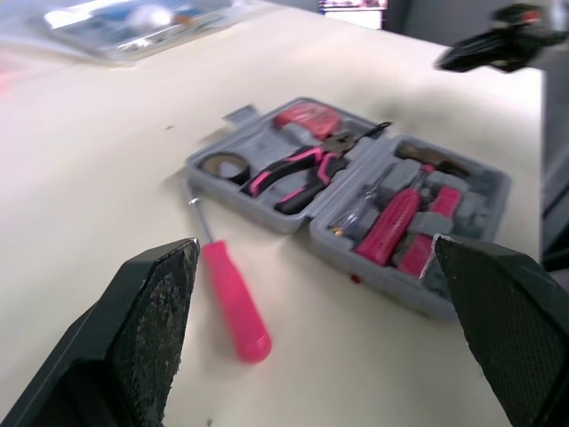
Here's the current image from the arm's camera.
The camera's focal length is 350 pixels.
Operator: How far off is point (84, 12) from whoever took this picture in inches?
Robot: 21
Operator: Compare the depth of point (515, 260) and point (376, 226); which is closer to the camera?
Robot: point (515, 260)
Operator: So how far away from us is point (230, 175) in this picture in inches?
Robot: 11
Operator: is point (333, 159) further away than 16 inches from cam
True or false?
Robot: false
